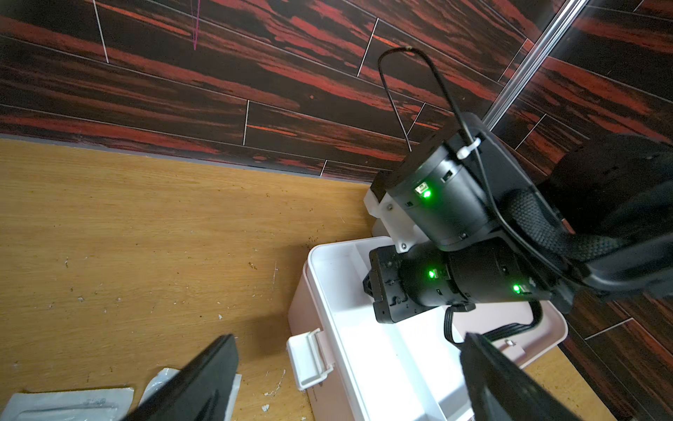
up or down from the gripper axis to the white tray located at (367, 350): down
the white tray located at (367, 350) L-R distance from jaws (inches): right: 1
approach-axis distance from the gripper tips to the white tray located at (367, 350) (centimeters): 10
